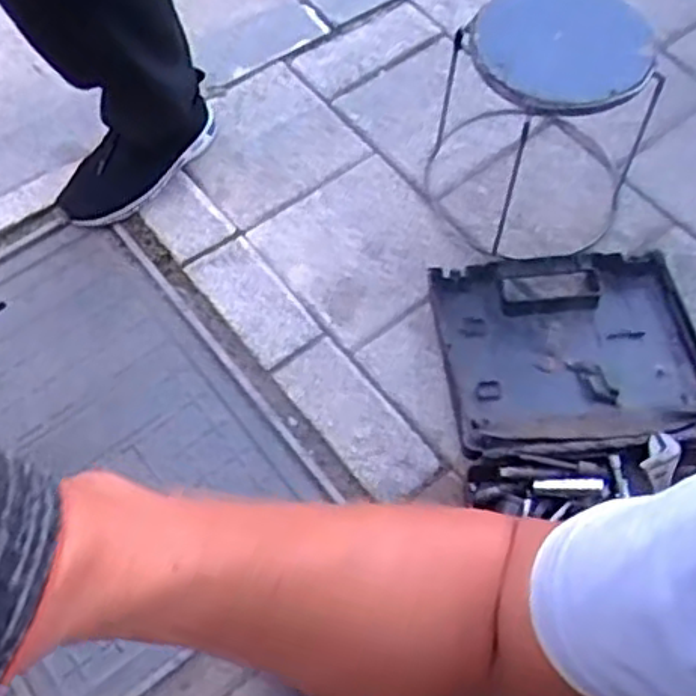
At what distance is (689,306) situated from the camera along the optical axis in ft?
3.830

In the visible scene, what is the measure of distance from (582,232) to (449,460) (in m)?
0.390

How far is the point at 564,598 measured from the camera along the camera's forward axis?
36.2 centimetres

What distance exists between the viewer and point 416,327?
3.775 ft

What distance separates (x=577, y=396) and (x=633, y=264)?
0.214 metres

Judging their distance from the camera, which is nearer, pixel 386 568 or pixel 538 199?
pixel 386 568

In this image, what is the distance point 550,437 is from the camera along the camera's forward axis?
3.337 ft

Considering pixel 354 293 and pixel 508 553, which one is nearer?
pixel 508 553

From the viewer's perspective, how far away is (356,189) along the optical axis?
1252 millimetres

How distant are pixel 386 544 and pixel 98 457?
77.8 centimetres

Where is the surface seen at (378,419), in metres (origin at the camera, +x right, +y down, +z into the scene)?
(0.039, 0.090, 1.088)

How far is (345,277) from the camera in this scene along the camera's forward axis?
3.894 feet

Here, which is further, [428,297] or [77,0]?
[428,297]

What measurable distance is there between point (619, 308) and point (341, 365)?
374mm

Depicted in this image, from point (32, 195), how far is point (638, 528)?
1.093 m

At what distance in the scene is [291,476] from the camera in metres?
1.081

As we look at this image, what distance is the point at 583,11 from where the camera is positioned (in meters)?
1.030

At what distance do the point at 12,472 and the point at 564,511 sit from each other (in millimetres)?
814

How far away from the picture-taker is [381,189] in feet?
4.122

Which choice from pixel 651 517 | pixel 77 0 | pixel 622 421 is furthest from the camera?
pixel 622 421

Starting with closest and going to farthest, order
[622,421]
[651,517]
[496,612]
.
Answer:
[651,517] → [496,612] → [622,421]

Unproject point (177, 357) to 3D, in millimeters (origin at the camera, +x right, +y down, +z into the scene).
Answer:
(-225, 13, 1132)

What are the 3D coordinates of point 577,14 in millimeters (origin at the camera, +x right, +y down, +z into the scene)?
(275, -400, 1031)
